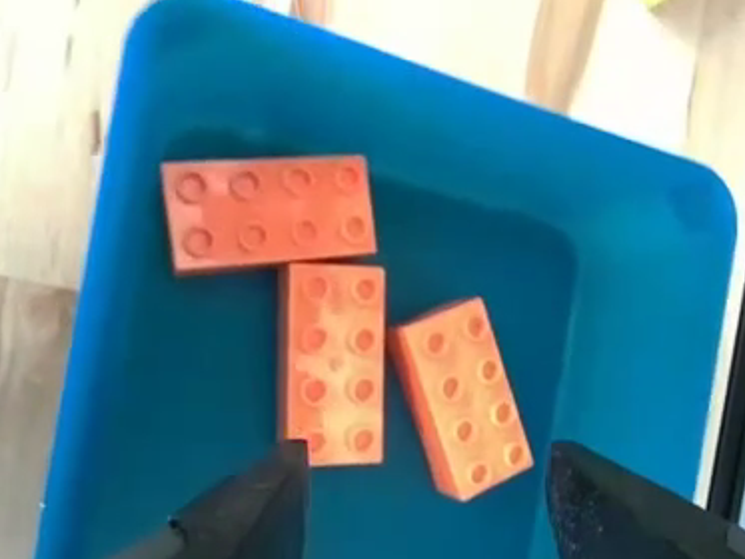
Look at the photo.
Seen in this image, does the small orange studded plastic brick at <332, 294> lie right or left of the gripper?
Left.
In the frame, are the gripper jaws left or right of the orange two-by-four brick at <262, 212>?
Right.
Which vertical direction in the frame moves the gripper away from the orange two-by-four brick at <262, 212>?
Down.
